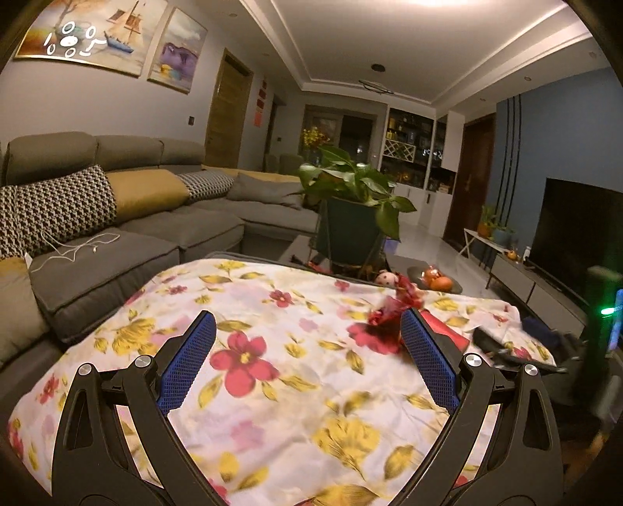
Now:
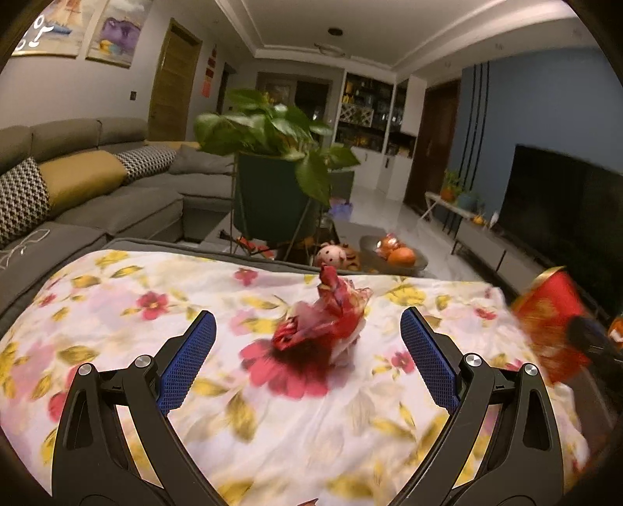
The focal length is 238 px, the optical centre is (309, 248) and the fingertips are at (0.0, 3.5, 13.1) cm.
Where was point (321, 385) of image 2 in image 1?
[397, 348]
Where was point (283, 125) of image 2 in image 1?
[370, 182]
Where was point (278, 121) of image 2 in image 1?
[366, 179]
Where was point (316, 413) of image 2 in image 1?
[396, 362]
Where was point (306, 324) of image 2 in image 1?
[390, 309]
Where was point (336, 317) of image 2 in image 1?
[409, 304]
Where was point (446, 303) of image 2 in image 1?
[472, 310]
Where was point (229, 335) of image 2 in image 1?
[337, 319]
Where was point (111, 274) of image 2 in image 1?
[239, 276]
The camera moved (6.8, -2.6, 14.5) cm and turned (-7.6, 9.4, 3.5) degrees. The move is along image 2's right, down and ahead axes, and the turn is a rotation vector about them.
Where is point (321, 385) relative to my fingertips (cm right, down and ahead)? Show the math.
Match in image 1: (397, 348)
Lens distortion: significant, but it mostly cancels in the depth
With the camera's turn undone = (397, 348) rotated by (7.6, -9.4, -3.5) degrees = (356, 305)
Parallax in y = 305 - 385 = -80 px
Pixels from centre = 305 - 248 = 57 px
Depth = (focal length · move down - pixels from centre · move ahead) / parallax = (238 · (-2.6) - 57 · 14.5) / (-80) = (-618.8 - 826.5) / (-80) = -1445.3 / (-80) = 18.1 cm
Right of the camera ≈ 1.0 cm
Down from the camera ≈ 11.8 cm
From the fingertips = (right, down, depth) - fingertips = (1.0, 11.8, 18.1) - (0.0, 3.5, 13.1) = (1.0, 8.3, 5.0) cm
If I closed now, would that point be between the fingertips? no
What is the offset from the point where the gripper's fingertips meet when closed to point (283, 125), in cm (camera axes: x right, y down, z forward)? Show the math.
Match in image 1: (370, 182)
Lens distortion: too large to triangulate
Estimated depth ≈ 26.7 cm
Right of the camera ≈ -3.2 cm
Down from the camera ≈ -15.4 cm
From the fingertips = (right, down, depth) - fingertips = (-3.2, -15.4, 26.7) - (0.0, 3.5, 13.1) = (-3.2, -18.9, 13.6) cm
If I closed now, would that point be between the fingertips? no
